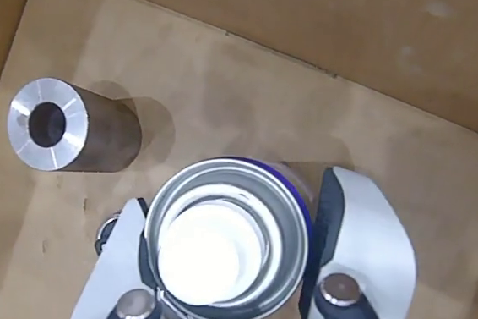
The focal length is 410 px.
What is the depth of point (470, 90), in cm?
13.5
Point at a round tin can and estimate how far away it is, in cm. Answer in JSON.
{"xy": [225, 225], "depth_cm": 9.7}
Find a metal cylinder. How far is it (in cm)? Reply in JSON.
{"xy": [61, 126], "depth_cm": 18.3}
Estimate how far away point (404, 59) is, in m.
0.14
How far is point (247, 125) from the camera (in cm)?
20.3
